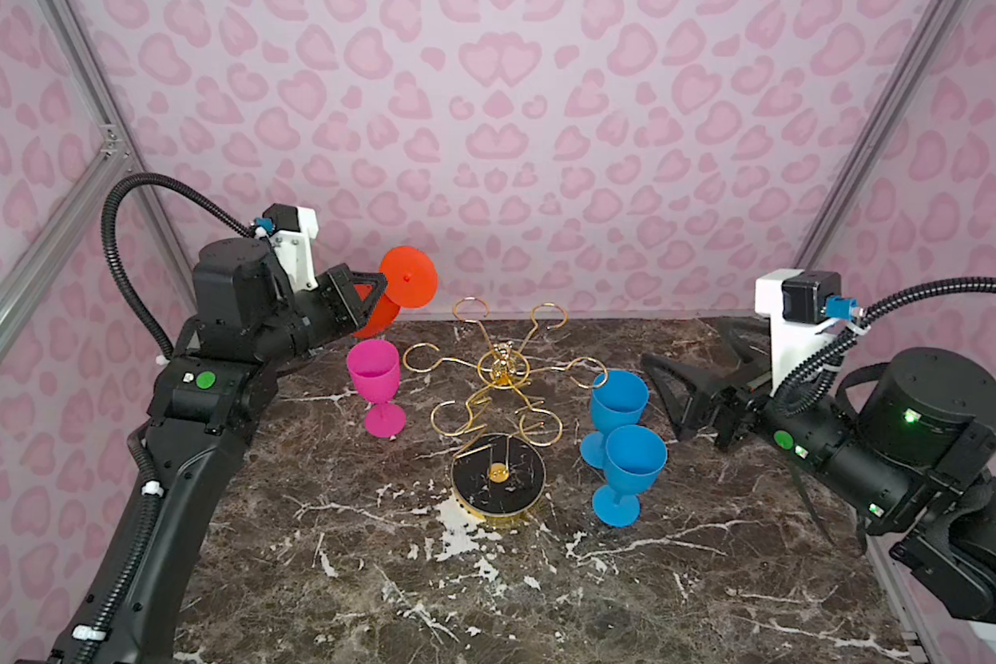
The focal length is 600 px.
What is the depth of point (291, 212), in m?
0.61
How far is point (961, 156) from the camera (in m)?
0.82
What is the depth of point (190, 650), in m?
0.83
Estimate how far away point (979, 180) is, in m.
0.80
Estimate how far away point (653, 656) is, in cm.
82.1
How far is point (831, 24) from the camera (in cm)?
84.8
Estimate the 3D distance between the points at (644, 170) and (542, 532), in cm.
63.0
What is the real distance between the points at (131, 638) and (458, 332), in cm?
87.4
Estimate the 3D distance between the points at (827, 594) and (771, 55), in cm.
79.5
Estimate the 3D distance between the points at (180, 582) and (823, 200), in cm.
114.7
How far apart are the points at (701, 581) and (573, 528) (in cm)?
19.9
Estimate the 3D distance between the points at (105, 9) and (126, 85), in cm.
10.6
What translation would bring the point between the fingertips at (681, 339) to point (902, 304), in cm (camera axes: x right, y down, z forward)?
9.1, -1.5, -14.8
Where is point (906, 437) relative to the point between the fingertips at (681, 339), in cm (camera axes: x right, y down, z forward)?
7.3, 6.8, -17.5
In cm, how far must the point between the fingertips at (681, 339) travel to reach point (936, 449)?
21.3
